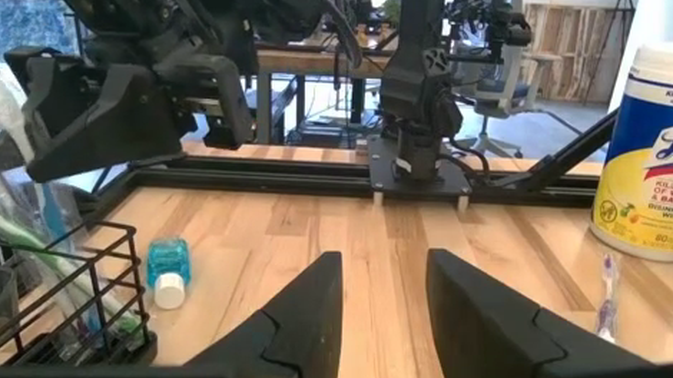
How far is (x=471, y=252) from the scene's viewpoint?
480mm

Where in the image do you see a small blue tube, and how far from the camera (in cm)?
[168, 268], 40.8 cm

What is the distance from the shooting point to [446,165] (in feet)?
2.06

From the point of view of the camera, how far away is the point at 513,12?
1.70 m

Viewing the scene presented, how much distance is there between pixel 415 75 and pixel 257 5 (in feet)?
0.75

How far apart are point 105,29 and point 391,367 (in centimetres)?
29.5

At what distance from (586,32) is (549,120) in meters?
1.35

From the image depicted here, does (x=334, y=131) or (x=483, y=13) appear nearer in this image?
(x=483, y=13)

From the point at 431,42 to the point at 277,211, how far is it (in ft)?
0.88

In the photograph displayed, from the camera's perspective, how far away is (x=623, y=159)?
0.47m

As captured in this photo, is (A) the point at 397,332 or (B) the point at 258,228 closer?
(A) the point at 397,332

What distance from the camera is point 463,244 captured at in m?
0.49

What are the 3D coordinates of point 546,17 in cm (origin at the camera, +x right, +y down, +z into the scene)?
(209.9, -171.2, 453.8)

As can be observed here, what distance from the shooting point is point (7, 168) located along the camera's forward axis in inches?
9.89

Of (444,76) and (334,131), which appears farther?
(334,131)

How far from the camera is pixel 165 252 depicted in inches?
16.66

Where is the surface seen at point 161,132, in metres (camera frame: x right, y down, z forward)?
(-0.107, -0.035, 0.284)

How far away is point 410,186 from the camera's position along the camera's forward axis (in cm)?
57.6
